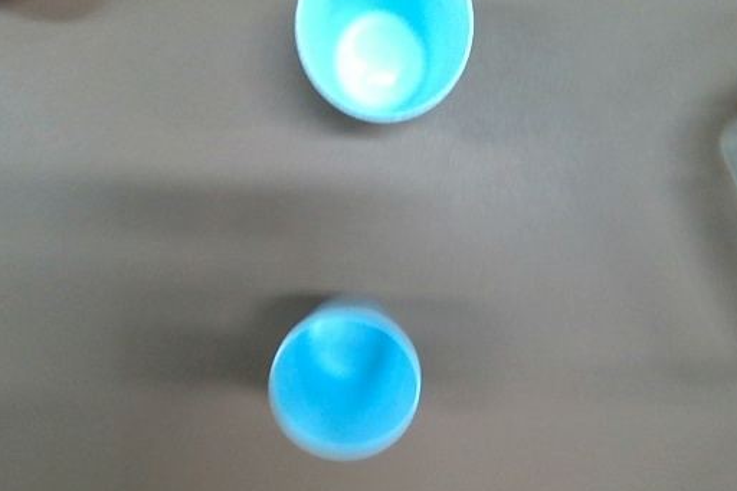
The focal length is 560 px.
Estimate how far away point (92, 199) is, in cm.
33.6
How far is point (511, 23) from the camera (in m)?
0.313
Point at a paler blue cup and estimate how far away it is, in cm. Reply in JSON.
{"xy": [385, 42], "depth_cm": 31.1}
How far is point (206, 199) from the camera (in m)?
0.337
